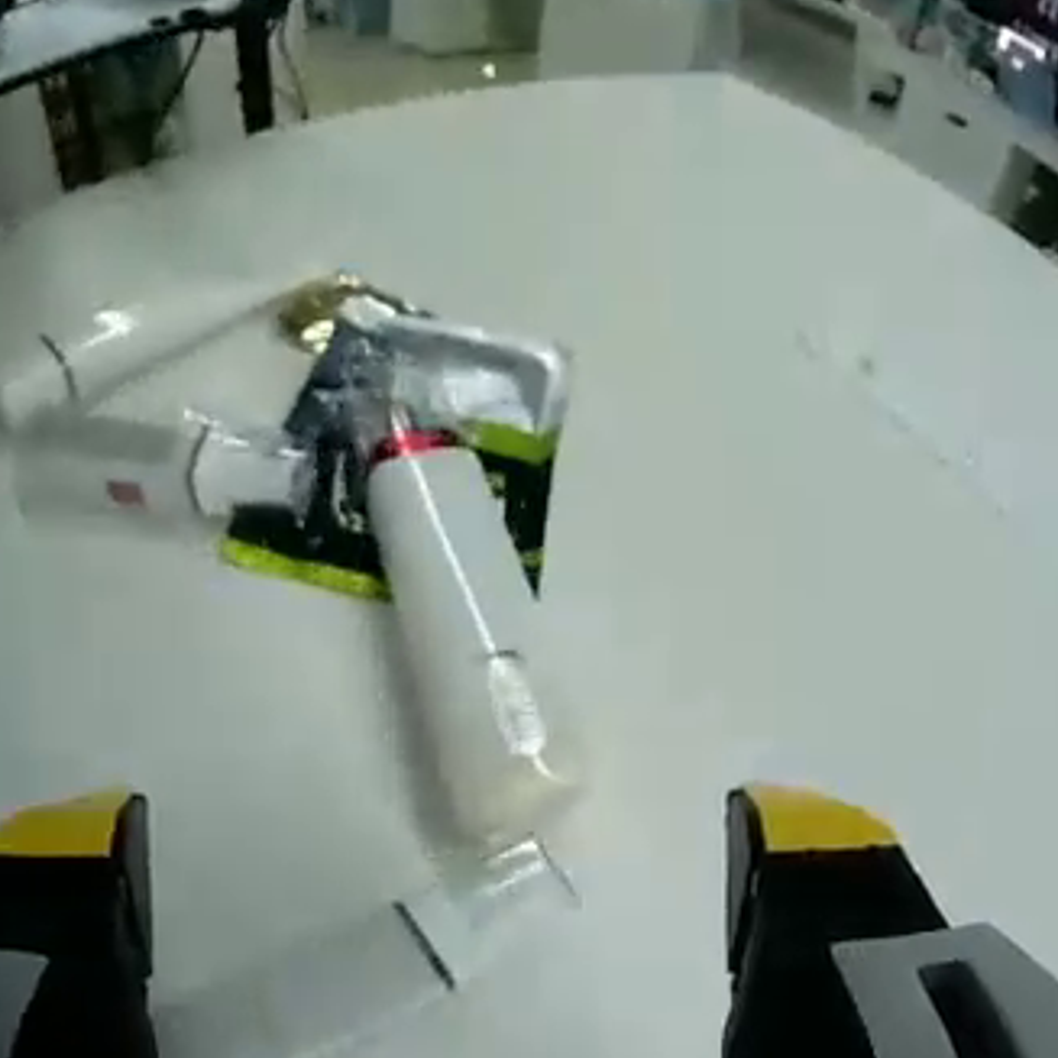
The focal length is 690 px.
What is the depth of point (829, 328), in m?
0.372
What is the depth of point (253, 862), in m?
0.179
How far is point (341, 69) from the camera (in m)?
2.841
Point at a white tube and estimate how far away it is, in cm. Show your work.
Location: (454, 567)
Edges: (408, 656), (533, 624)
Span in the image = √((533 − 408)² + (656 − 624)²) = 129 px
True span ≈ 3.8 cm
Distance = focal length × true span ÷ span in the image = 690 × 3.8 ÷ 129 = 20.3 cm
